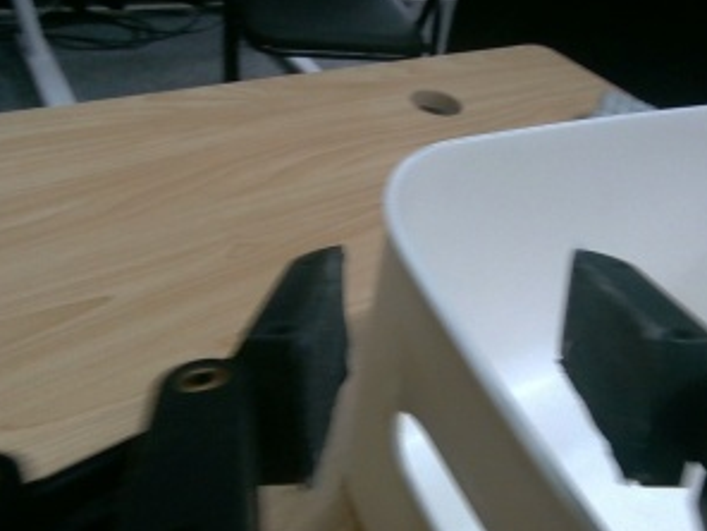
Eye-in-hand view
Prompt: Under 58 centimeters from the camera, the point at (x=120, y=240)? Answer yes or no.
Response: Yes

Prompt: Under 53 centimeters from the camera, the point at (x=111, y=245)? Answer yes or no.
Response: Yes

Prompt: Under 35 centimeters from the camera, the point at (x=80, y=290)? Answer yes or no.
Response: Yes

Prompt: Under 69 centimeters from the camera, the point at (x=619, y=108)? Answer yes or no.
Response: Yes

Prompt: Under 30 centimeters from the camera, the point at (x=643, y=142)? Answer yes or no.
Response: Yes

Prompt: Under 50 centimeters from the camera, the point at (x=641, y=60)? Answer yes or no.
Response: No

